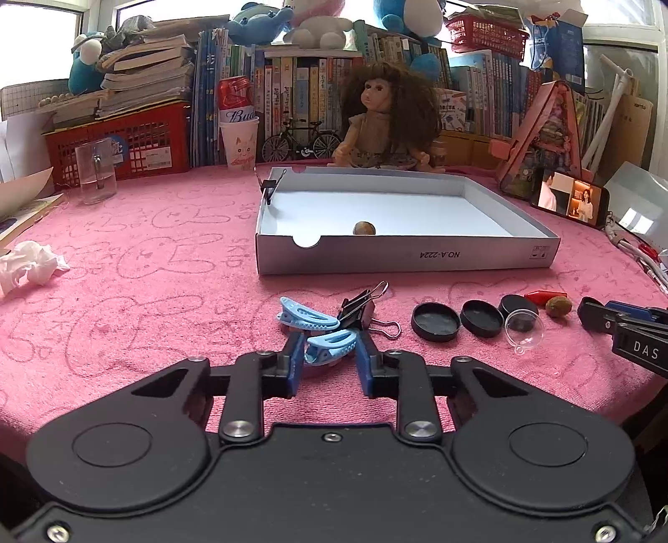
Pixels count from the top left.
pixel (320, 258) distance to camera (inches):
9
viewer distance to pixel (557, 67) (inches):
22
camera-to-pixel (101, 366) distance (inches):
6
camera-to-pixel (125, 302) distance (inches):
8
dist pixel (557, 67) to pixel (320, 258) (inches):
35
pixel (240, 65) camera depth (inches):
21
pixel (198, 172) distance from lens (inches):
22
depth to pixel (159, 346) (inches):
7
